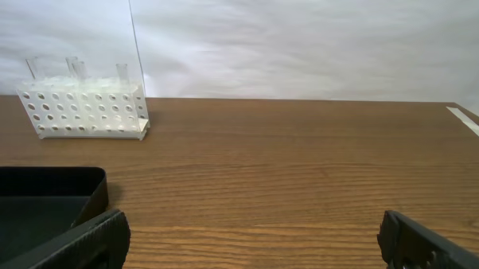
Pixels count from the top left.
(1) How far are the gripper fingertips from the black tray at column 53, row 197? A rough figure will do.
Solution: From the fingertips, the distance to the black tray at column 53, row 197 comes to 14 in.
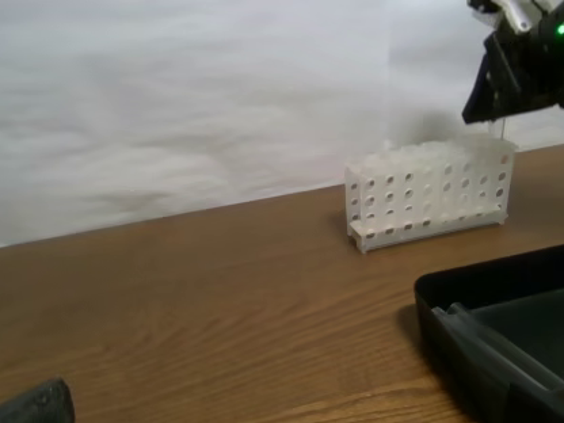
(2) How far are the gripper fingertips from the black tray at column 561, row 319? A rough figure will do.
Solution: From the fingertips, the distance to the black tray at column 561, row 319 comes to 14 in.
